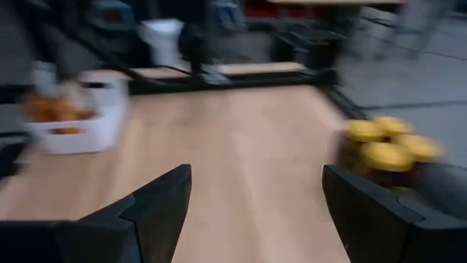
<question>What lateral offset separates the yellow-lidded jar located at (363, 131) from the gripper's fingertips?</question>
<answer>Right by 0.190 m.</answer>
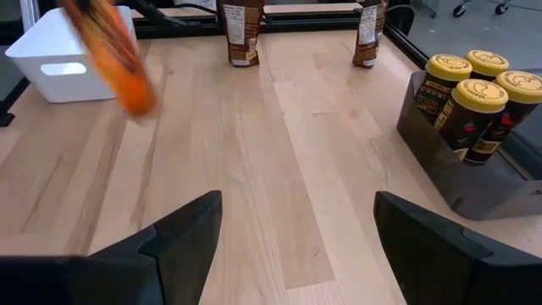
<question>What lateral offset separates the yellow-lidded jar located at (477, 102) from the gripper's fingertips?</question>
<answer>Right by 0.198 m.</answer>
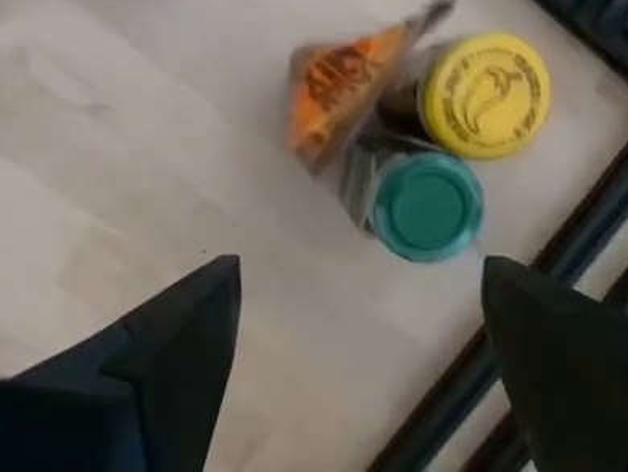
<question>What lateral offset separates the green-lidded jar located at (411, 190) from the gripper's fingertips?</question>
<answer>Right by 0.027 m.</answer>
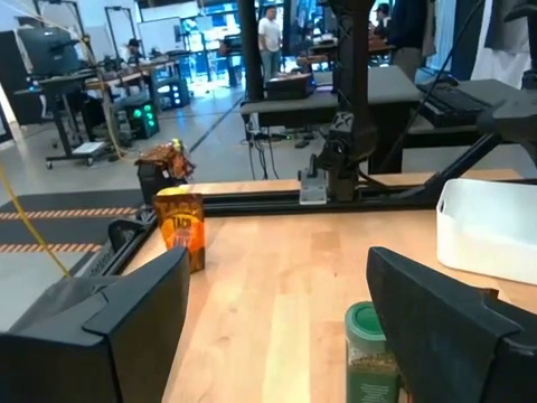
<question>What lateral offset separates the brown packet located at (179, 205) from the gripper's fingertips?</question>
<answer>Left by 0.111 m.</answer>
